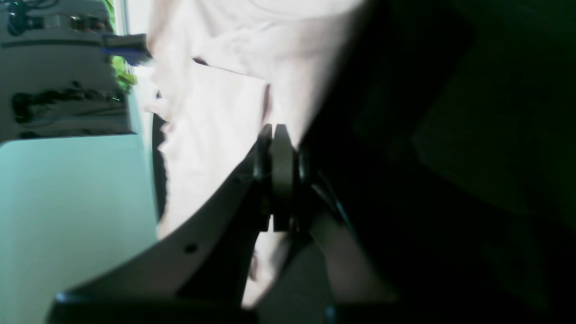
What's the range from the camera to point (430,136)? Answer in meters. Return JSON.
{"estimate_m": 0.086}
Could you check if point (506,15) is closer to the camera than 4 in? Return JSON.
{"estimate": true}
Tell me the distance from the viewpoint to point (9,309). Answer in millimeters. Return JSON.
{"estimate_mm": 544}
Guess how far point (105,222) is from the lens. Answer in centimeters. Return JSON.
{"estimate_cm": 66.6}
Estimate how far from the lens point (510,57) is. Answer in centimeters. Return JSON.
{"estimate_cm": 6.6}
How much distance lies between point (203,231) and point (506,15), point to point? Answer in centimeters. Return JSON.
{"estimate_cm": 10.0}
